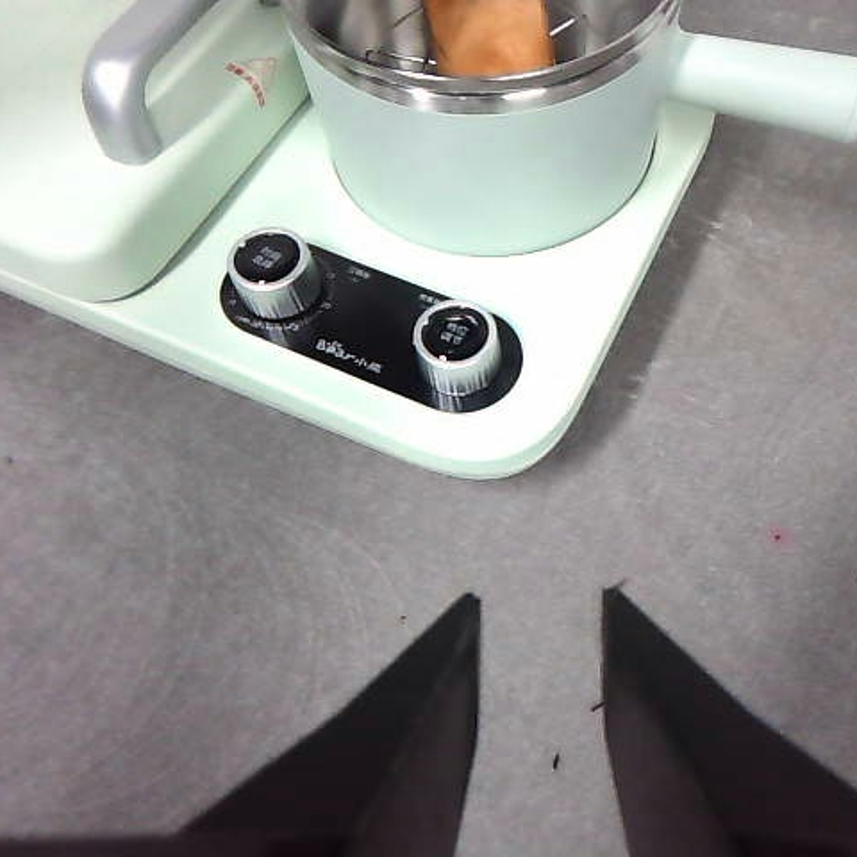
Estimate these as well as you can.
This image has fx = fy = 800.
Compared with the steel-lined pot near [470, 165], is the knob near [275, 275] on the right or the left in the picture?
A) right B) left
B
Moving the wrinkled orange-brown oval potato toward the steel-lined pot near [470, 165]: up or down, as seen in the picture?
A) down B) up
A
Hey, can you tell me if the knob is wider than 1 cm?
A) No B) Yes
B
